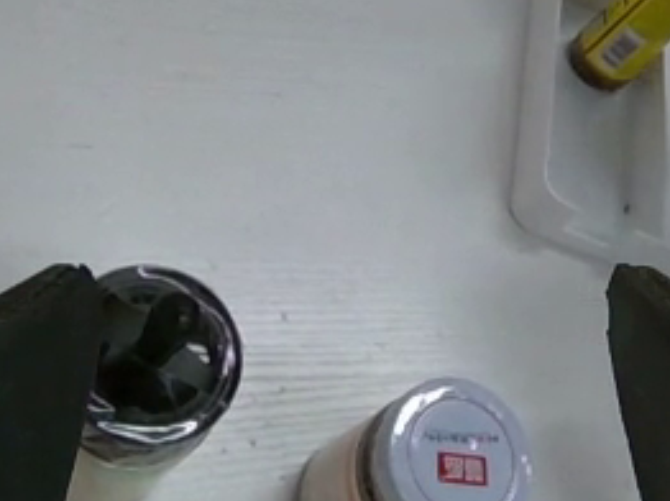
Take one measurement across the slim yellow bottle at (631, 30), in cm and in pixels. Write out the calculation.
Physical size ≈ 4.1 cm
Endpoints: (607, 8), (658, 55)
Apparent size = √((658 - 607)² + (55 - 8)²) = 69 px
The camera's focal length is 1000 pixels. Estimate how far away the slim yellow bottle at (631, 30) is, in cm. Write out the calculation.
Distance from the camera = focal length · physical size / apparent size = 1000 · 4.1 / 69 = 59.4 cm
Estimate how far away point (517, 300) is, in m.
0.528
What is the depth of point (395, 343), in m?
0.484
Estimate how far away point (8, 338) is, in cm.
11.1
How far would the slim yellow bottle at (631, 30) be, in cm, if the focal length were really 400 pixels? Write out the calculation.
Distance from the camera = focal length · physical size / apparent size = 400 · 4.1 / 69 = 23.8 cm
